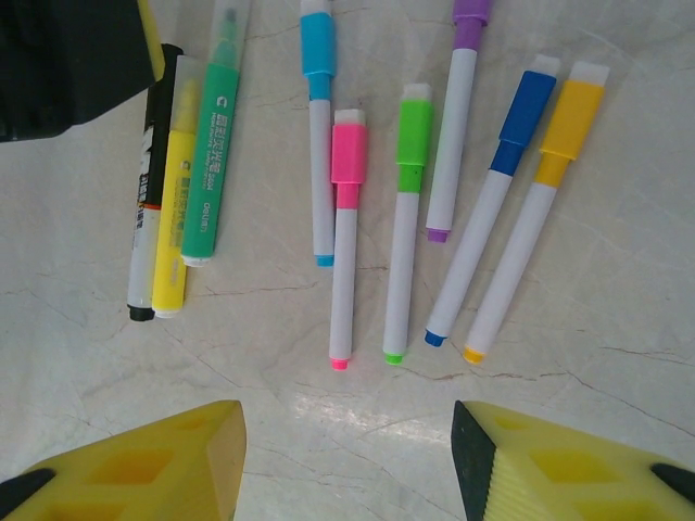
Q1. For the next grasp on the black pen seen at x=147, y=216, shift left or shift right?
A1. Left.

Q2. Must the jaws be moved left so they line up with the light blue cap seen at x=318, y=49?
A2. Yes.

Q3. Along the gripper's forward direction, how far do the fingertips have left to the light blue cap seen at x=318, y=49?
A3. About 13.1 centimeters.

Q4. Depth of the black pen seen at x=147, y=216 from the viewer?
A4. About 22.2 centimeters.

Q5. In the camera's picture, would you move the gripper up or down to point at the light blue cap seen at x=318, y=49?
A5. Up.

